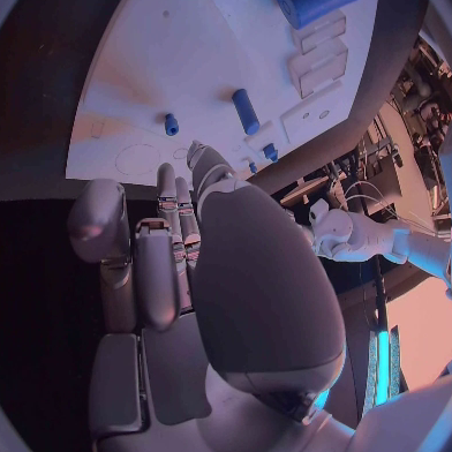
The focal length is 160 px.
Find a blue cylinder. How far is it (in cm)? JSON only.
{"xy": [245, 108], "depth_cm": 13.7}
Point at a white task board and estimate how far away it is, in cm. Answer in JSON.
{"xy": [150, 61], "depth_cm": 9.1}
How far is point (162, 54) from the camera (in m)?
0.09
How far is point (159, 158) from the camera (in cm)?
21.2
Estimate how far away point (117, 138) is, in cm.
14.4
